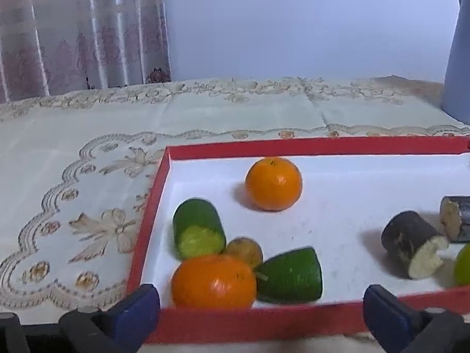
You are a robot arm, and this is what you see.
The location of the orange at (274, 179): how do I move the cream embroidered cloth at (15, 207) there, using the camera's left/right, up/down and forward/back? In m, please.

0.241 metres to the right, then 0.023 metres up, then 0.028 metres back

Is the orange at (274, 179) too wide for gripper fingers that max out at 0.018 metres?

yes

